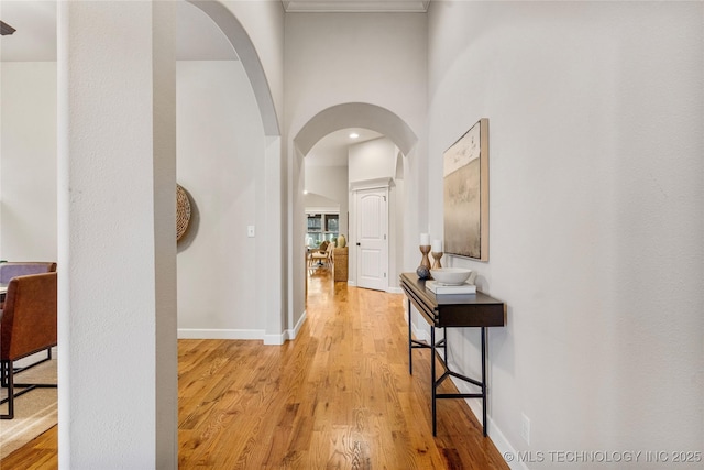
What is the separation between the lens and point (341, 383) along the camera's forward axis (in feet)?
7.87

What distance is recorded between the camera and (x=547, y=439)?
1.28 m

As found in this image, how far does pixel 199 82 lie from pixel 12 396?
3.10m

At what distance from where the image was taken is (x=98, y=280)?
1.15 metres

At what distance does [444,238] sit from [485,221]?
30.3 inches

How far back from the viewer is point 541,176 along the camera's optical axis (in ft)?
4.30

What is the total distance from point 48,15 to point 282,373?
3.75 meters

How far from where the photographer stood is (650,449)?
34.1 inches

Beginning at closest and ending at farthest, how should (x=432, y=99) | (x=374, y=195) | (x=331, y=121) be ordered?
(x=432, y=99) < (x=331, y=121) < (x=374, y=195)

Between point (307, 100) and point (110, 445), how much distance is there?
3.21m

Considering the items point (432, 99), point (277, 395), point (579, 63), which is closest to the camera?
point (579, 63)

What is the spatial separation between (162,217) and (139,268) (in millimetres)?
205

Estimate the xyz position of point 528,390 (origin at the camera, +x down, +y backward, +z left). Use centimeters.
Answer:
(70, -140, -80)

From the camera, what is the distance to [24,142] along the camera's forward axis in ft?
11.2

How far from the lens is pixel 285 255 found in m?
3.44

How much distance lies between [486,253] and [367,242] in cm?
493

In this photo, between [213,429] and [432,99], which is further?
[432,99]

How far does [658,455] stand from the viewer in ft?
2.77

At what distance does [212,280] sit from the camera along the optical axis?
11.4 feet

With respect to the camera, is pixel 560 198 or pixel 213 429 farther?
pixel 213 429

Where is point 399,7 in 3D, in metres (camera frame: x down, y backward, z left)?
(-2.44, -3.32, -0.51)

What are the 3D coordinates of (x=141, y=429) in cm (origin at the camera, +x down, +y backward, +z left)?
(72, -114, 78)
